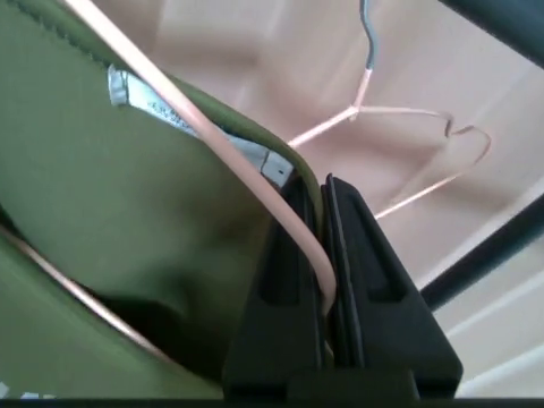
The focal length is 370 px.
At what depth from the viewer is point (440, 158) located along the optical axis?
404 millimetres

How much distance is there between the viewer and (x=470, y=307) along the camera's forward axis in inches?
28.36

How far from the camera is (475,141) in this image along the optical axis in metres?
0.385

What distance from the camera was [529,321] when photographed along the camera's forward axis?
0.726 metres

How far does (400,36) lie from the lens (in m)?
0.297

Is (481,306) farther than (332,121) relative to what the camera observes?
Yes

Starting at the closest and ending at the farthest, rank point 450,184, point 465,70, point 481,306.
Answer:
point 465,70 < point 450,184 < point 481,306

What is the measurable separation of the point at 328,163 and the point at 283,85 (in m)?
0.104

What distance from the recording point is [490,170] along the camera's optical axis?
423 mm

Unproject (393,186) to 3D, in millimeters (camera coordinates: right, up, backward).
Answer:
(147, 21, -439)

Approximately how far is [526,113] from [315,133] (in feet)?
0.701

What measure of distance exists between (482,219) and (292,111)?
0.323 meters

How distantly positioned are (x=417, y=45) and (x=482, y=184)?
224 mm

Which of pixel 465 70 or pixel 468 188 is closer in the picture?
pixel 465 70

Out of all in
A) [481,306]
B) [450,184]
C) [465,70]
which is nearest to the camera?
[465,70]

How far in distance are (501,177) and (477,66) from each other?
179 millimetres

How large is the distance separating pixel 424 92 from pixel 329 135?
10.0cm

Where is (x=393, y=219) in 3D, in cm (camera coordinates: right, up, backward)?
(16.2, -2.0, -48.5)

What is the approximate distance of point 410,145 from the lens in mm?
391

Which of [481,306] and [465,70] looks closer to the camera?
[465,70]

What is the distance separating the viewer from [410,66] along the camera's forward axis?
318 mm

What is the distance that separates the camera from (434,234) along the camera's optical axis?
20.40 inches

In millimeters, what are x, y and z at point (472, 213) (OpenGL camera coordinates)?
(272, -13, -488)
